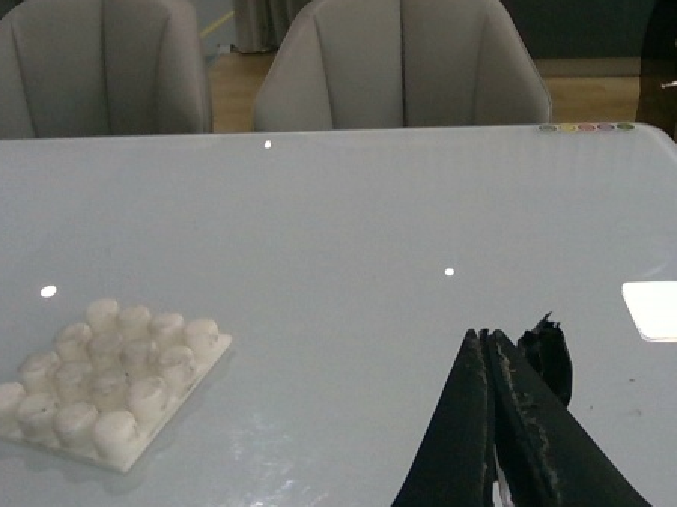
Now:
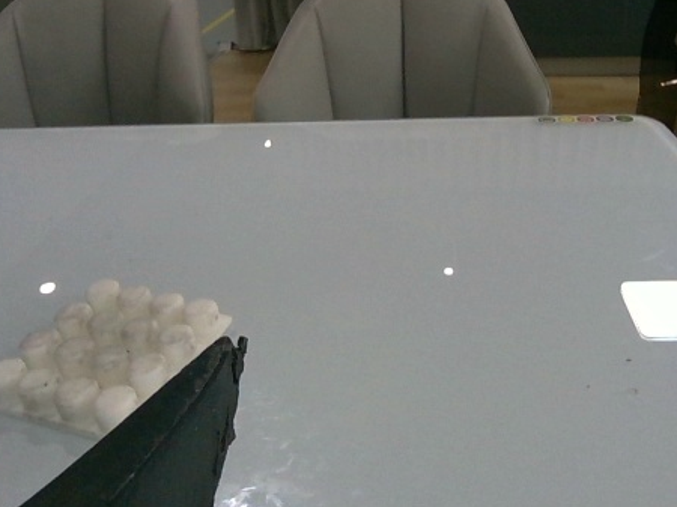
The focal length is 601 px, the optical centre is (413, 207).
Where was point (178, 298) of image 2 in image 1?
[177, 318]
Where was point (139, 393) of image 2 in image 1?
[138, 418]
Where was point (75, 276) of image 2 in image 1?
[73, 290]
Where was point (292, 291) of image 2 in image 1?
[292, 308]
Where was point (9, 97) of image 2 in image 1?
[8, 106]
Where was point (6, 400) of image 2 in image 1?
[4, 426]
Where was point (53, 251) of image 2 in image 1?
[52, 268]
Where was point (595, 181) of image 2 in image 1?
[596, 192]
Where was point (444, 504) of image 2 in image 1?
out of view
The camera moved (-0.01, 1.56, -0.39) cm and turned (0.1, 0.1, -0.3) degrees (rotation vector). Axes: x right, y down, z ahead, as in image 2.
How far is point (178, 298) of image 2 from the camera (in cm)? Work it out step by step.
Match in image 1: (177, 318)
Lens distortion: small
Without the rotation = (177, 318) rotated by (-0.1, -0.1, 0.3) degrees = (175, 318)
Shift in y = 318 − 298 = 20 px
Pixels from centre = 318 − 207 = 111 px
Depth = (focal length × move down − pixels from centre × move ahead) / shift = (601 × 1.56 − 111 × (-0.39)) / 20 = (937.56 − (-43.29)) / 20 = 980.85 / 20 = 49.0 cm
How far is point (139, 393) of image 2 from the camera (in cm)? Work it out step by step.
Match in image 1: (138, 418)
Lens distortion: small
Without the rotation = (138, 418) rotated by (-0.1, -0.1, 0.3) degrees = (135, 418)
Shift in y = 418 − 393 = 25 px
Pixels from centre = 418 − 207 = 211 px
Depth = (focal length × move down − pixels from centre × move ahead) / shift = (601 × 1.56 − 211 × (-0.39)) / 25 = (937.56 − (-82.29)) / 25 = 1019.85 / 25 = 40.8 cm
